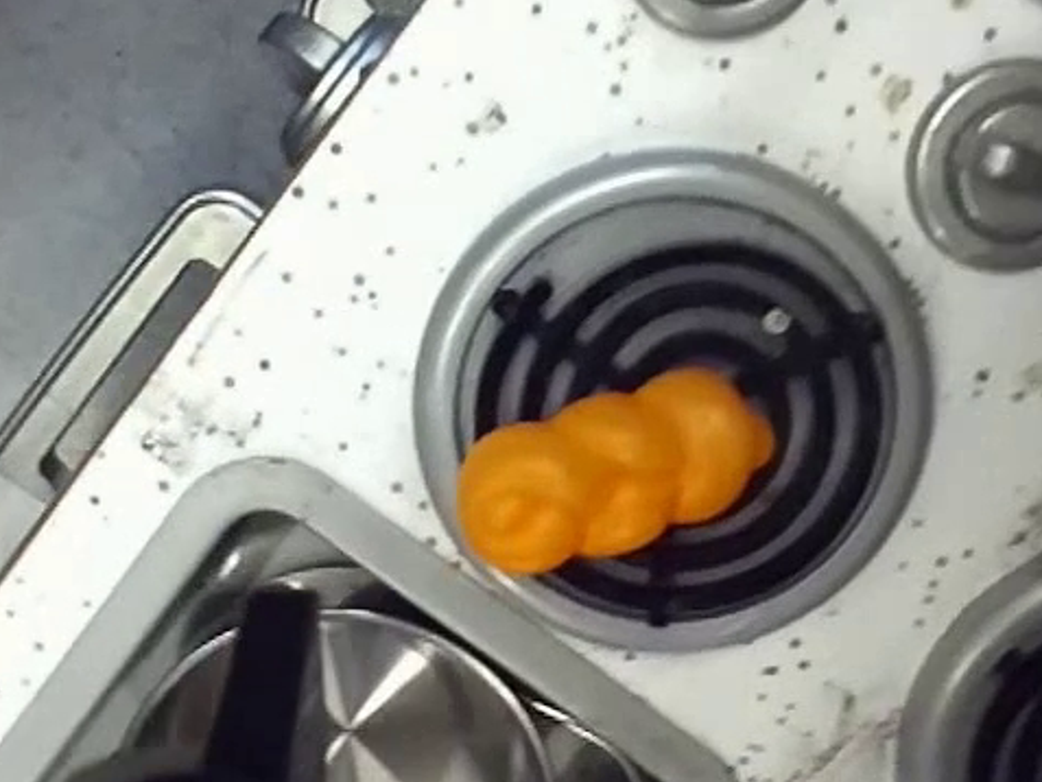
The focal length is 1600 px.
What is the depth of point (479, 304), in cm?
40.9
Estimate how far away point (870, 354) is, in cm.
40.9
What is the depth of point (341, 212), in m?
0.41
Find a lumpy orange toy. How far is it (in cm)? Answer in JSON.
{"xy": [604, 475], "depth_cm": 38.4}
